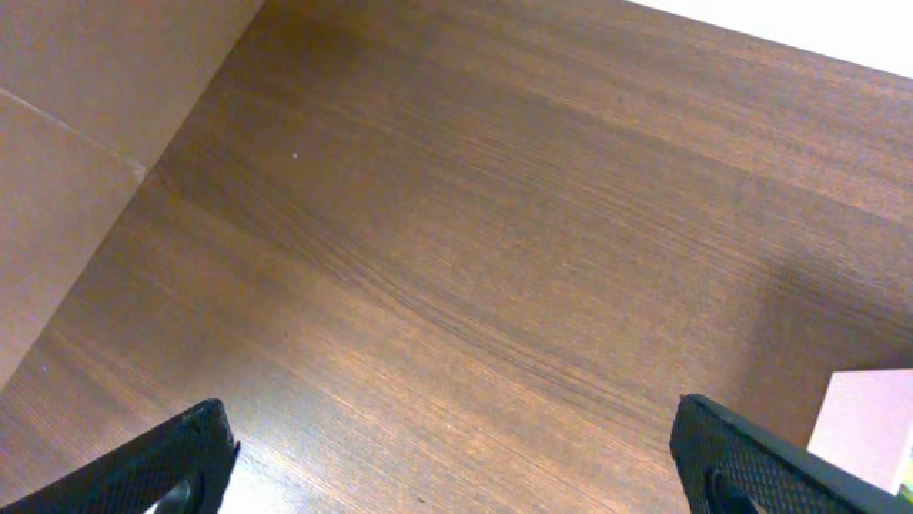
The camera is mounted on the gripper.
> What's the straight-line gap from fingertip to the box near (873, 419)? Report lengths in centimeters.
Roughly 37.0 centimeters
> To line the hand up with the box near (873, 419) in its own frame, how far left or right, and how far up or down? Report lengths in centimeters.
28.7 centimeters right / 16.6 centimeters down
